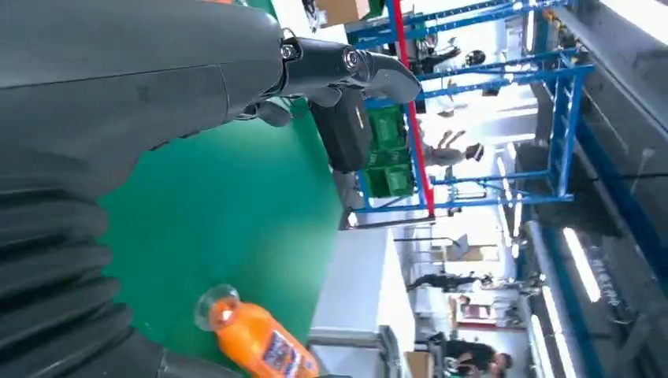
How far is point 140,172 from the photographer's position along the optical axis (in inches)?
14.26

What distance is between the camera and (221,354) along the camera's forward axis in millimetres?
442

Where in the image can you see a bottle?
(255, 339)

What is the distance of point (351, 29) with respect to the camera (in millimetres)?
2720
